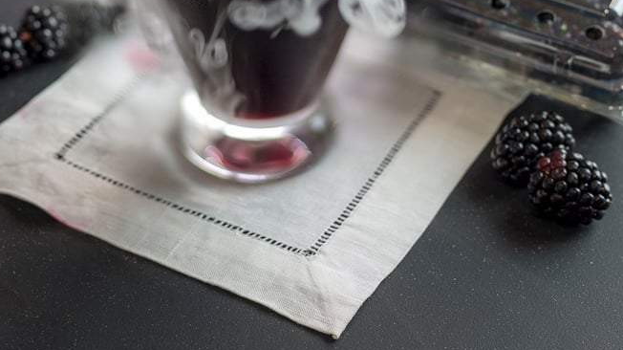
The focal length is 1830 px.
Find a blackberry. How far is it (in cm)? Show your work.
Location: (569, 187)
Edges: (535, 169), (608, 207)
Apparent size = √((608 - 535)² + (207 - 169)²) = 82 px
Real size ≈ 2.5 cm
Depth = focal length · real size / apparent size = 1830 · 2.5 / 82 = 55.8 cm
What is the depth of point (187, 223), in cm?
55.4
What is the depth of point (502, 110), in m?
0.597
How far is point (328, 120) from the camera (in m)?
0.595
